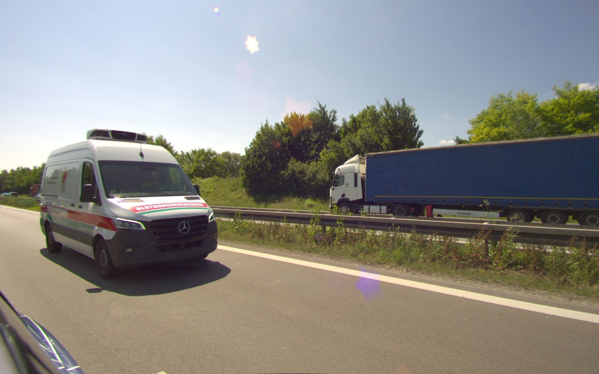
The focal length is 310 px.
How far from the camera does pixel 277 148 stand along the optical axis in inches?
1720

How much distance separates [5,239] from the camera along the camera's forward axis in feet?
32.4

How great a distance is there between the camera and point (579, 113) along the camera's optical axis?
28.7 meters

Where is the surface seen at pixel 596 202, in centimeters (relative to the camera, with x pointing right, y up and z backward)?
(1245, -65, -1284)

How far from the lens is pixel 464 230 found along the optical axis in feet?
20.1

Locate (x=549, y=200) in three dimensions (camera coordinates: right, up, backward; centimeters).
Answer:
(1130, -64, -1383)

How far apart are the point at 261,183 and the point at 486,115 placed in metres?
28.0

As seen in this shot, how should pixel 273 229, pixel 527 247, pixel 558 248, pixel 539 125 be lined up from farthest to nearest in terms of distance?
pixel 539 125 > pixel 273 229 > pixel 527 247 > pixel 558 248

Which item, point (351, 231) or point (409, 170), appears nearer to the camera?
point (351, 231)

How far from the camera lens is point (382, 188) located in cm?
1901

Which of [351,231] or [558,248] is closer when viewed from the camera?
[558,248]

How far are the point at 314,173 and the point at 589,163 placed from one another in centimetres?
2622

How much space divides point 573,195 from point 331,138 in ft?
103

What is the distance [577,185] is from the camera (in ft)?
43.5

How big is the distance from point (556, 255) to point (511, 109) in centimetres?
2708

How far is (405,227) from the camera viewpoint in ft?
22.6

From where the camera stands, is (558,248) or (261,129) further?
(261,129)

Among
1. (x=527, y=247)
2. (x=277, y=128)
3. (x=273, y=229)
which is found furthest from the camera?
(x=277, y=128)

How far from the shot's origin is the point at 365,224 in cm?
748

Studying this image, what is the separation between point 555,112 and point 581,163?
753 inches

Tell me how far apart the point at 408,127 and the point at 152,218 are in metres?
29.0

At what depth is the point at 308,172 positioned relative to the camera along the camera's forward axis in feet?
125

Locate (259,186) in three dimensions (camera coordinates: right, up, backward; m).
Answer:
(-4.97, -0.05, -43.14)
